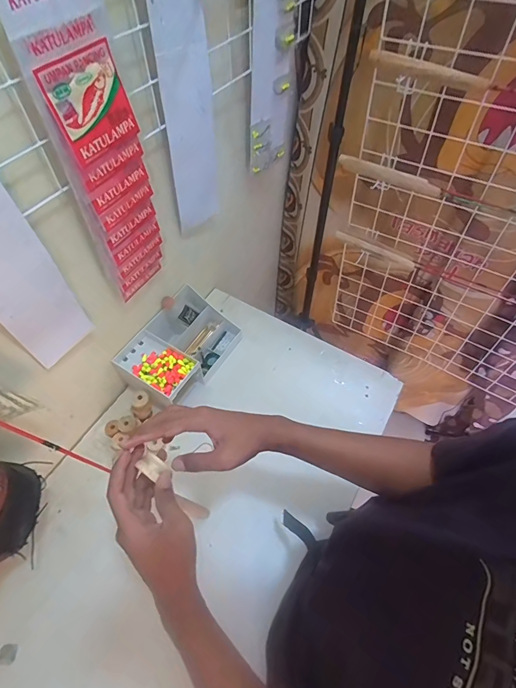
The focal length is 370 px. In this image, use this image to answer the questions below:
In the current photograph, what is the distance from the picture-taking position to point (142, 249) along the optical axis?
603mm

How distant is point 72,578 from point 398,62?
0.957m

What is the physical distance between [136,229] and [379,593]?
0.543m

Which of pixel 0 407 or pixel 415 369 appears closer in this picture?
pixel 0 407

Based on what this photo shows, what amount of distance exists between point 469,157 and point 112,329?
763 millimetres

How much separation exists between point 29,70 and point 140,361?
48.6 cm

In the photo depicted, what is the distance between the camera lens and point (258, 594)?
23.52 inches

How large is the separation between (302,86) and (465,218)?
18.39 inches

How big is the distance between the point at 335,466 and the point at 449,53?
2.039 ft

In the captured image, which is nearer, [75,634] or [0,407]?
[0,407]

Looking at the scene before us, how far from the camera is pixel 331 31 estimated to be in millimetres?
705

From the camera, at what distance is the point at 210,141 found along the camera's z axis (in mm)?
627

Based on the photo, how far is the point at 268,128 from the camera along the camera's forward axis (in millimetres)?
743

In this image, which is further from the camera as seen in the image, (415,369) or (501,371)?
(415,369)

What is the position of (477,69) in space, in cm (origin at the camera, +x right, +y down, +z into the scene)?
(32.4, -40.6, 53.4)

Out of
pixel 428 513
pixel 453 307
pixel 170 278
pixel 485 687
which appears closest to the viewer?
pixel 485 687

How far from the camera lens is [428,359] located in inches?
42.60

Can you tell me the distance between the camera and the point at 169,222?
2.176 feet

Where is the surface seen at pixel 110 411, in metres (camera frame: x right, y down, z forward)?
(-0.296, 0.135, 0.752)

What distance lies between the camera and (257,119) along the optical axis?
2.344 feet

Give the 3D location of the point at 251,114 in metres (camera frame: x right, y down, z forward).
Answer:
(-0.013, -0.440, 0.701)

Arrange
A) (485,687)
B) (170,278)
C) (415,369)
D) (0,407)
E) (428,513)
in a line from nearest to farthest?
(485,687) → (428,513) → (0,407) → (170,278) → (415,369)

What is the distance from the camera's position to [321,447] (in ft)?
1.377
